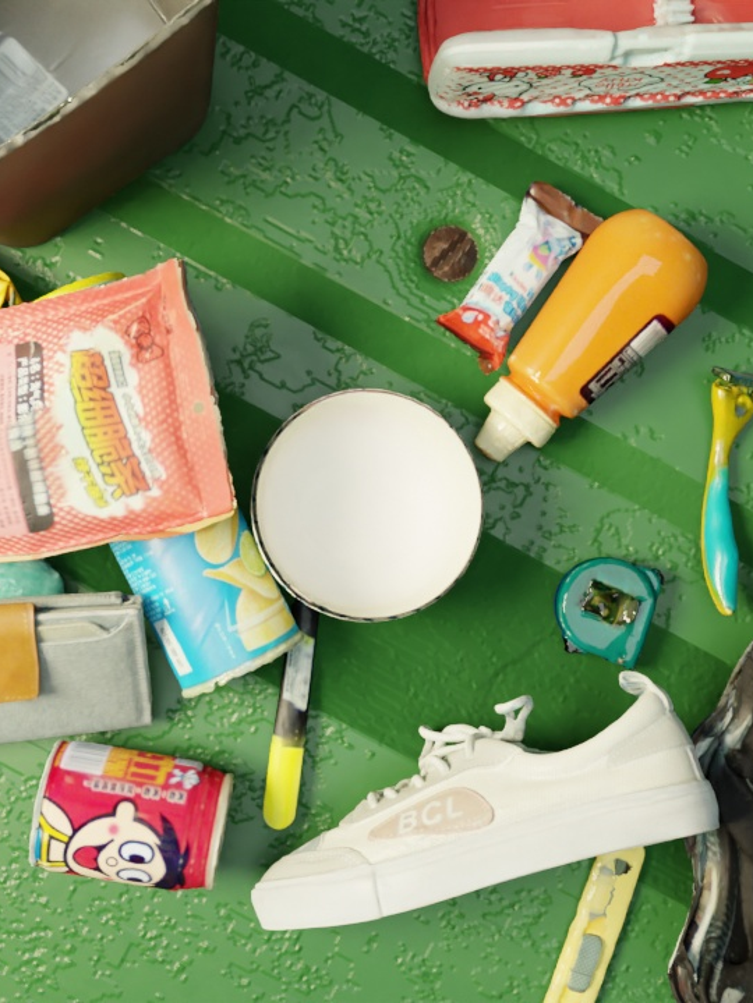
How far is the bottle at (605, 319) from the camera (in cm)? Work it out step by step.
Opposite edges: (475, 442), (684, 234)
True size ~ 15.5 cm
Apparent size = sqrt((684 - 475)**2 + (442 - 234)**2) = 295 px
Focal length ~ 1280 px
Depth = focal length * true size / apparent size = 1280 * 15.5 / 295 = 67.3 cm
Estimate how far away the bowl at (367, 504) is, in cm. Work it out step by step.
Opposite edges: (367, 388), (367, 622)
True size ~ 12.1 cm
Apparent size = 622 - 388 = 234 px
Depth = focal length * true size / apparent size = 1280 * 12.1 / 234 = 66.2 cm
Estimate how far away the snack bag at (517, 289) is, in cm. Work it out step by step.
Opposite edges: (570, 197), (467, 344)
True size ~ 9.6 cm
Apparent size = sqrt((570 - 467)**2 + (344 - 197)**2) = 179 px
Depth = focal length * true size / apparent size = 1280 * 9.6 / 179 = 68.6 cm
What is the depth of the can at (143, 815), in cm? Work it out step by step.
Opposite edges: (35, 800), (223, 833)
True size ~ 9.9 cm
Apparent size = sqrt((223 - 35)**2 + (833 - 800)**2) = 191 px
Depth = focal length * true size / apparent size = 1280 * 9.9 / 191 = 66.3 cm
